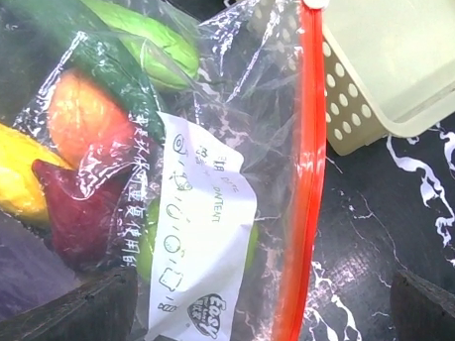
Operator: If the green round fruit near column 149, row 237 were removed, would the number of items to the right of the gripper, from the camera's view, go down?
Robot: no
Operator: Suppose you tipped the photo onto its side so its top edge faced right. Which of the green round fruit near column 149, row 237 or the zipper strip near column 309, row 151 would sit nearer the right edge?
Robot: the zipper strip
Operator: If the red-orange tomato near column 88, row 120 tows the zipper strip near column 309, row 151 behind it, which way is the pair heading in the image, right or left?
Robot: left
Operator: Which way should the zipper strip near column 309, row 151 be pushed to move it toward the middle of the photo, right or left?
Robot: left
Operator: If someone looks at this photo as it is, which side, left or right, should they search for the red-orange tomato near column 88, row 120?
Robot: left
